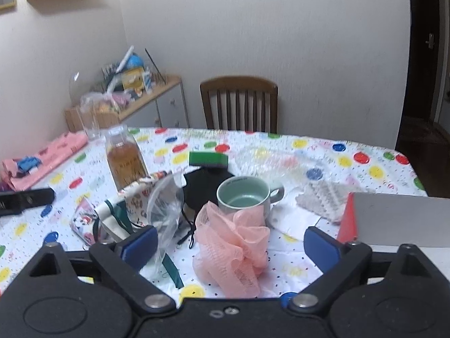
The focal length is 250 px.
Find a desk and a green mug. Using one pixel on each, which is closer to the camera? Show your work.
Desk: at (339, 156), depth ≈ 58.5 cm
Green mug: at (243, 198), depth ≈ 45.0 cm
Depths: 45.0 < 58.5
Closer: green mug
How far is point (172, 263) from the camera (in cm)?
36.4
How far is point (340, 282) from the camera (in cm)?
6.8
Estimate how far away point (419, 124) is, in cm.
230.5
